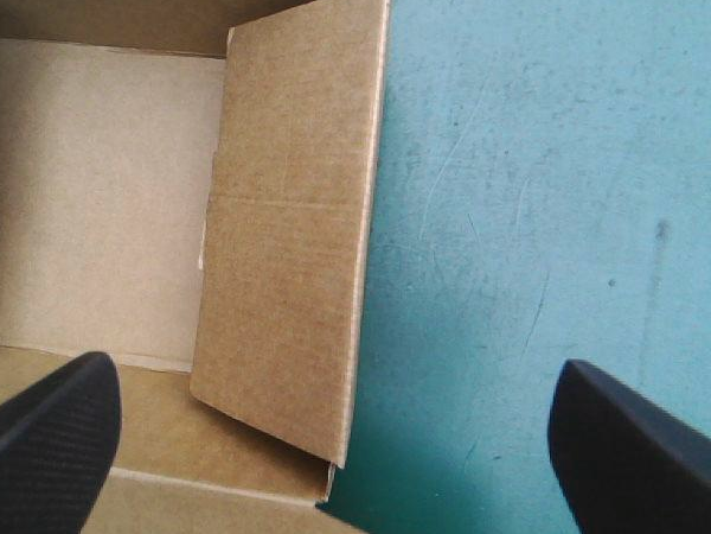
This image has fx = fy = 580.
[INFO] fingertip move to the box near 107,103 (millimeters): left 131, then up 28, then forward 245
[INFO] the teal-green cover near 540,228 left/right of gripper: right
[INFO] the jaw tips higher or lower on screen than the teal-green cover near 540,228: lower
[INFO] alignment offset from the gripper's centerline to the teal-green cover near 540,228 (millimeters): right 110, then down 30
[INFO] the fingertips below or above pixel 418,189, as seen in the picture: below
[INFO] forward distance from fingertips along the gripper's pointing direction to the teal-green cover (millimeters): 192
